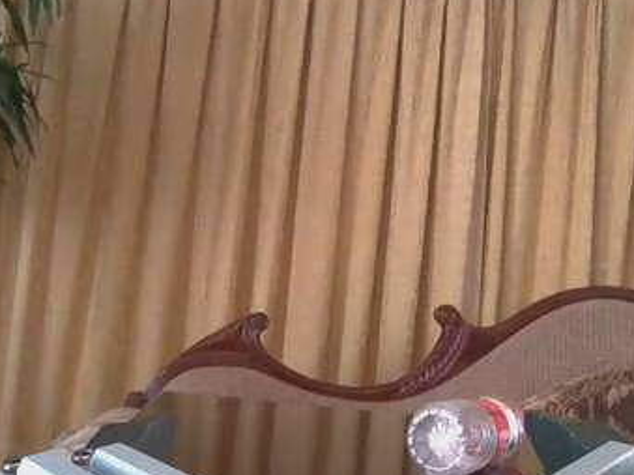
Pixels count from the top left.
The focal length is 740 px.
From the viewpoint of this photo, the bottle seen at (464, 434) is 0.6 m away.
The distance from the camera to the spot at (330, 36) is 2.8 m.
Measured from the camera, the farther of the spot at (223, 259) and the spot at (257, 423) is the spot at (223, 259).
The spot at (580, 111) has a depth from the camera of 2.8 m.
